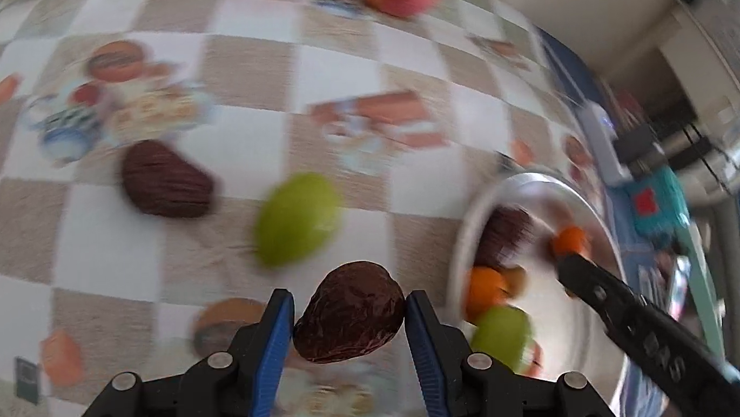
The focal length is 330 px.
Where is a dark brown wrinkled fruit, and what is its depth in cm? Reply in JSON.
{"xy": [348, 322], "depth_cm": 10.8}
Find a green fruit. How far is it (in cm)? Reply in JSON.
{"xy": [297, 219], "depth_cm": 15.2}
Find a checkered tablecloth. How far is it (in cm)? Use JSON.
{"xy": [394, 89], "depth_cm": 23.6}
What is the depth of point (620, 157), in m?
0.313
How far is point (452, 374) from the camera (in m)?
0.073
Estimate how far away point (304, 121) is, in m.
0.205
